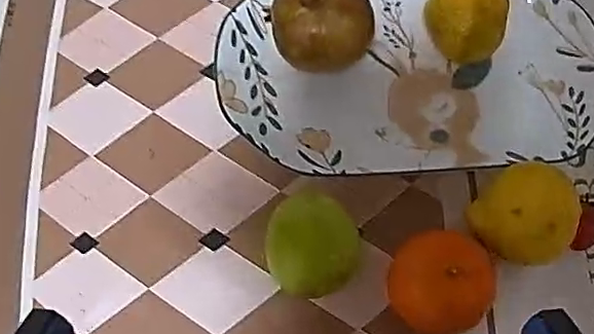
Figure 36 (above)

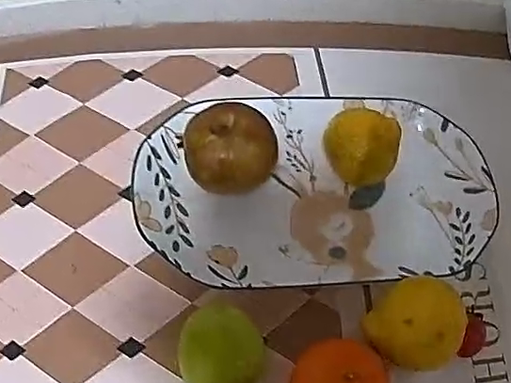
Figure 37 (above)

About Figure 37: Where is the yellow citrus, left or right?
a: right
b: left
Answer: a
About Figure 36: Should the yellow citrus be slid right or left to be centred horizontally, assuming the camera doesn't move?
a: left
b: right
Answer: a
